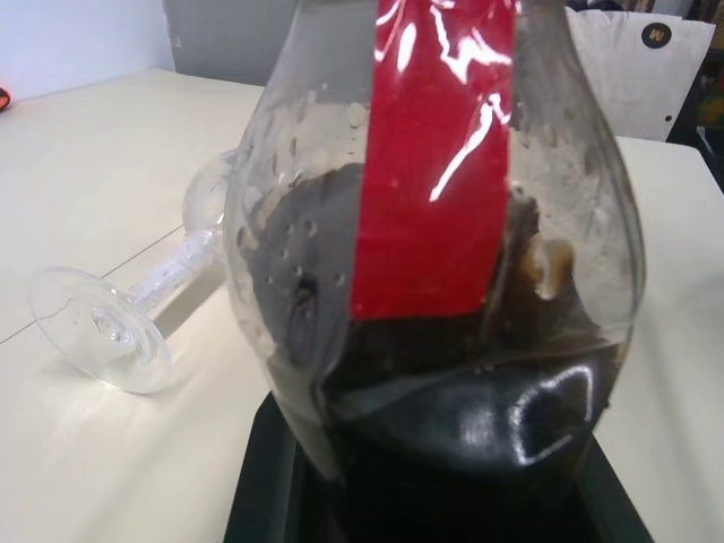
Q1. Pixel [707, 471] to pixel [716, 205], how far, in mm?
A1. 296 millimeters

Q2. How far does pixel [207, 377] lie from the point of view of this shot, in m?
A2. 0.219 meters

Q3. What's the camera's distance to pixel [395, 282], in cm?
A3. 7.9 centimeters

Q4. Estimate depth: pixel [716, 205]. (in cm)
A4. 38.3 centimeters

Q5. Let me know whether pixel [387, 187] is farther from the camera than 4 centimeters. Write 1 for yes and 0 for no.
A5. 1

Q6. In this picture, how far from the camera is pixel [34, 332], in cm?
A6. 23.9 centimeters

